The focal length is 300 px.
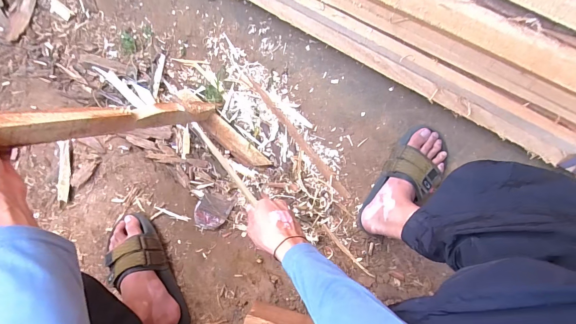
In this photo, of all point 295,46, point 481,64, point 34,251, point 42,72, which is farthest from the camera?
point 42,72

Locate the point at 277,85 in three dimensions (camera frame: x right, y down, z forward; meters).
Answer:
(-0.026, -0.184, 0.726)

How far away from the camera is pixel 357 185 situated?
72.4 centimetres

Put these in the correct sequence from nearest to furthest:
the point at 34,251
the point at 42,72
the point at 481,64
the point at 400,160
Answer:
the point at 34,251, the point at 481,64, the point at 400,160, the point at 42,72

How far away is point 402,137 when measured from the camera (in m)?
0.668

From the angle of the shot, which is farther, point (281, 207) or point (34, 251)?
point (281, 207)

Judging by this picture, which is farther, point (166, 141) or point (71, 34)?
point (71, 34)

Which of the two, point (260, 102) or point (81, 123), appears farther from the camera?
point (260, 102)

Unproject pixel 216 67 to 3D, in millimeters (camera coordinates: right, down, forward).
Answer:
(-184, -241, 769)

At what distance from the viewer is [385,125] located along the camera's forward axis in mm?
669

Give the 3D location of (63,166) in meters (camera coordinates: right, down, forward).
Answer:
(-0.501, 0.010, 0.672)

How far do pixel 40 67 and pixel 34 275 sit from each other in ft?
2.386

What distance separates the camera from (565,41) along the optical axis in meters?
0.422

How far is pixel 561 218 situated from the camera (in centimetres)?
34.1

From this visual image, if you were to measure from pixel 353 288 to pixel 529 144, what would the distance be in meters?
0.415

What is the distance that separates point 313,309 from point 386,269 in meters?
0.397

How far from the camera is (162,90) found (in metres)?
0.789

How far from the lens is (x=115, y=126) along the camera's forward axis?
535 mm

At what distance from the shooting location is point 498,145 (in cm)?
63.3

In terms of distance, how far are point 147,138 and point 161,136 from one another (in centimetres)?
3.1

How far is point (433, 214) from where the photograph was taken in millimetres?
503

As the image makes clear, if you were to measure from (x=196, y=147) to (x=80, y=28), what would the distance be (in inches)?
19.11

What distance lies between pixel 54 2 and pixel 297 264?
99.1cm
